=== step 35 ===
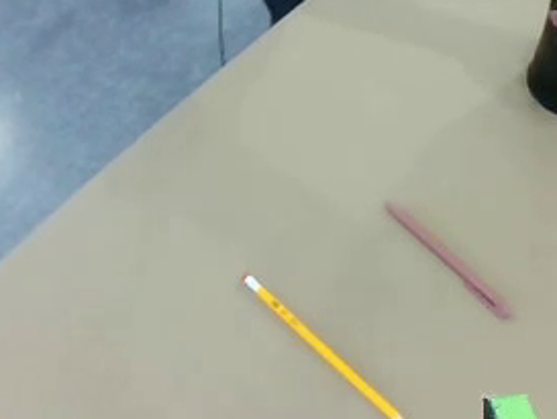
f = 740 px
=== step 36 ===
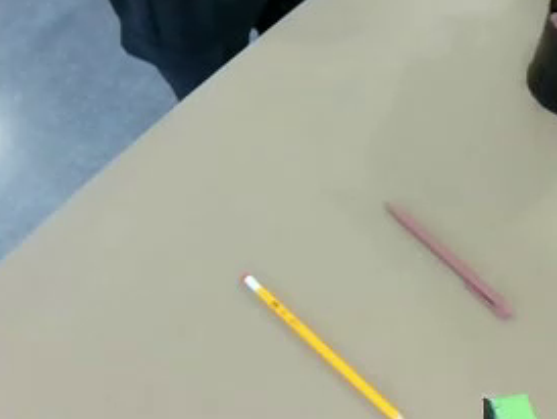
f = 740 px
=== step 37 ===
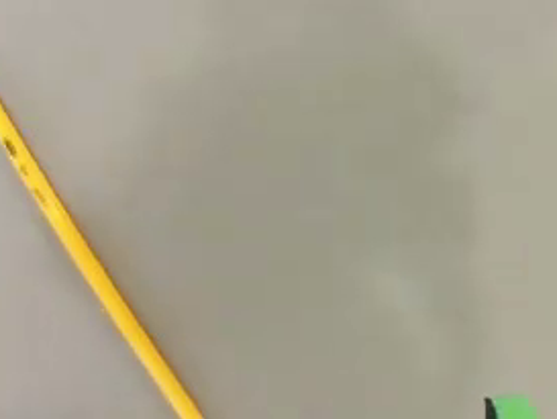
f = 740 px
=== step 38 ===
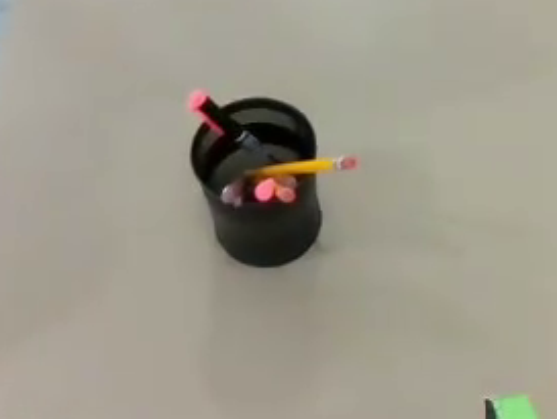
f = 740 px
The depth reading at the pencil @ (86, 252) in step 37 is 27.3 cm.
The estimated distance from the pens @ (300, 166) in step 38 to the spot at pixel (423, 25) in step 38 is 25.6 cm.
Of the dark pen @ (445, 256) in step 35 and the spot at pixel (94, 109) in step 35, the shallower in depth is the dark pen @ (445, 256) in step 35.
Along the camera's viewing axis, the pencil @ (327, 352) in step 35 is 57.8 cm out.
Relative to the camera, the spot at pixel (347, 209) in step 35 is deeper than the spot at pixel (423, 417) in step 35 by 8.5 cm.
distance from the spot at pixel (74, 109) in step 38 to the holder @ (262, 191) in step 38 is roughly 26.2 cm
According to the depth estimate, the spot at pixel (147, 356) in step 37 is 28.2 cm from the camera.
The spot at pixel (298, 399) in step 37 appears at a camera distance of 29.3 cm.
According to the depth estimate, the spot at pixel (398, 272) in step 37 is 28.0 cm from the camera.
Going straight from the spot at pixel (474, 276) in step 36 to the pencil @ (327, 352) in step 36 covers 13.8 cm.
